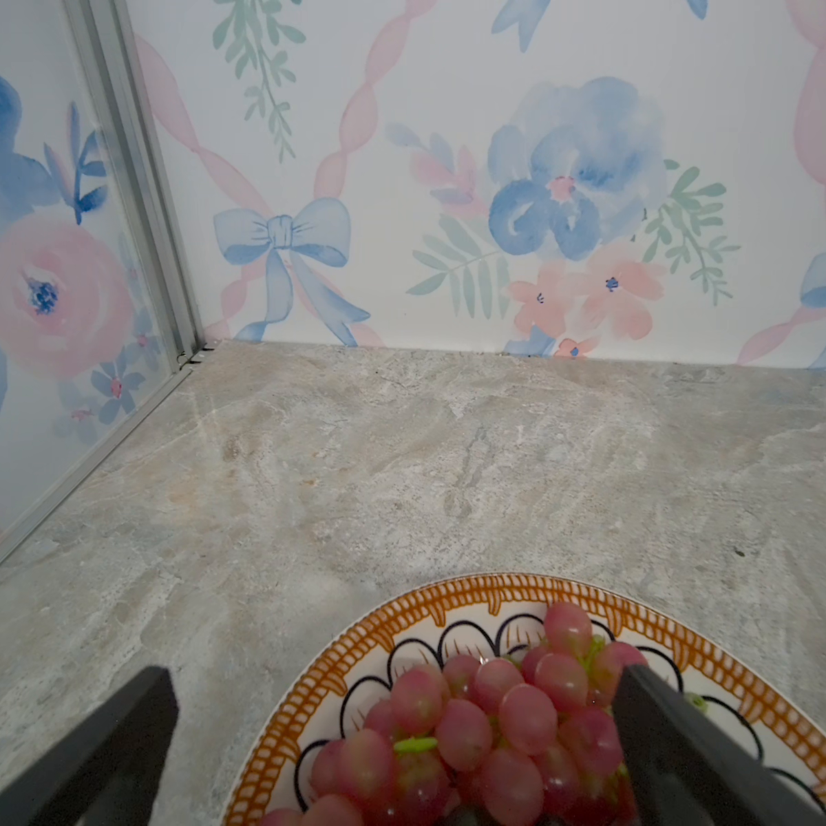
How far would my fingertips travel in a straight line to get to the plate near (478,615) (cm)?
around 10.2 centimetres
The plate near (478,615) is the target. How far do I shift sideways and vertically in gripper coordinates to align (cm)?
right: 3.3 centimetres, then down: 6.3 centimetres
